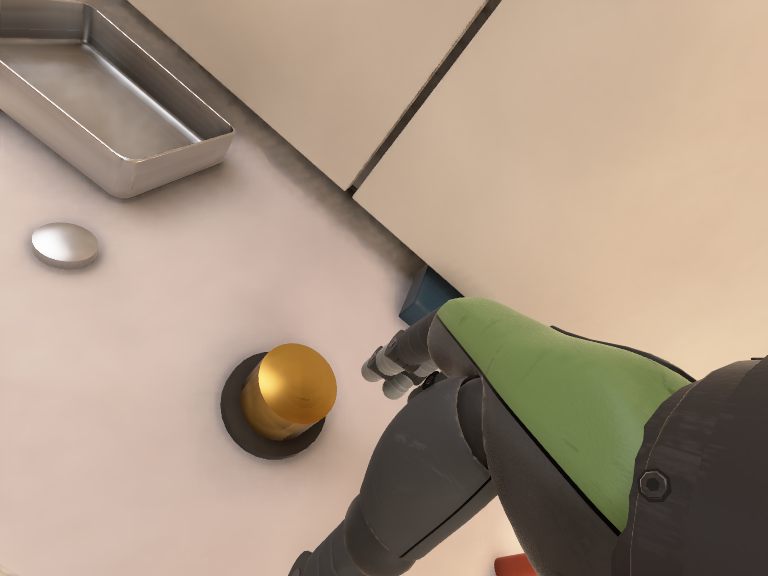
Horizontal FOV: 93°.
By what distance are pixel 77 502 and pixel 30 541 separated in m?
0.02

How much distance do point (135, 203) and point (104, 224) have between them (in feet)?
0.11

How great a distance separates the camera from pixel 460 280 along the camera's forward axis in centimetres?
43.3

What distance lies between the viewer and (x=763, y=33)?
0.845 feet

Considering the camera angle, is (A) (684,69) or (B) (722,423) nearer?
(B) (722,423)

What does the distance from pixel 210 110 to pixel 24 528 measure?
1.111ft

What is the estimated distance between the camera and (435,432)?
0.08 meters

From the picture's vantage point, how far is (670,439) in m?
0.05

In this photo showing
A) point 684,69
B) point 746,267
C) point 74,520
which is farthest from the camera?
point 746,267

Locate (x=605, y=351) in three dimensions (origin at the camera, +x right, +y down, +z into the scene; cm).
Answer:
(4.3, 1.2, 7.1)

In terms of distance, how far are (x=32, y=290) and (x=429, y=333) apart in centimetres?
23.6

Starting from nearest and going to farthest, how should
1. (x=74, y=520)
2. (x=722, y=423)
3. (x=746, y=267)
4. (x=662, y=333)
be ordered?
(x=722, y=423) < (x=74, y=520) < (x=746, y=267) < (x=662, y=333)

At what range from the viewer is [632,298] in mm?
385

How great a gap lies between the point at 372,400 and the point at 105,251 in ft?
0.75

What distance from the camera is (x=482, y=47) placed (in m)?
0.31

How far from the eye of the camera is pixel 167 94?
356mm

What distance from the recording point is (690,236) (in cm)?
33.9

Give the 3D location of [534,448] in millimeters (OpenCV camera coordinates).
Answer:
(26, 27, 61)

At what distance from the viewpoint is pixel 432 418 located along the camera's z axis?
86mm

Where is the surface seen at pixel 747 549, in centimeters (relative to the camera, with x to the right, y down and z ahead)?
(3.3, 2.3, 3.2)

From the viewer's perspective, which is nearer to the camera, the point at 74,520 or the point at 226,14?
the point at 74,520

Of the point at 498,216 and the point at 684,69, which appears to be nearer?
the point at 684,69

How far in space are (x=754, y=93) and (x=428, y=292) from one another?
1.021ft
